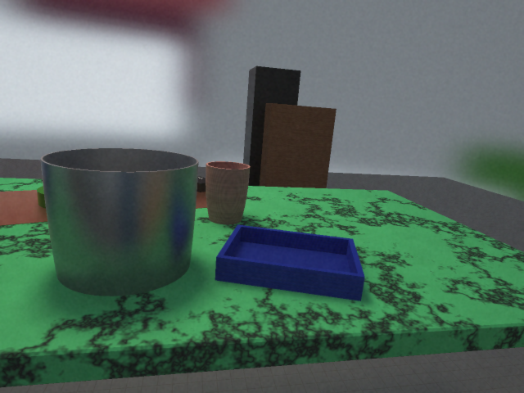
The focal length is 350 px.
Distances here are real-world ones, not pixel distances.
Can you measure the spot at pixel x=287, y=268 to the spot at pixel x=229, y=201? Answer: Approximately 20.9 centimetres
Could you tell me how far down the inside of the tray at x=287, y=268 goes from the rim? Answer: Approximately 2.2 centimetres
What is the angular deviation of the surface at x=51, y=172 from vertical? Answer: Approximately 1 degree
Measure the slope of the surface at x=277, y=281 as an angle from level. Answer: Approximately 90 degrees
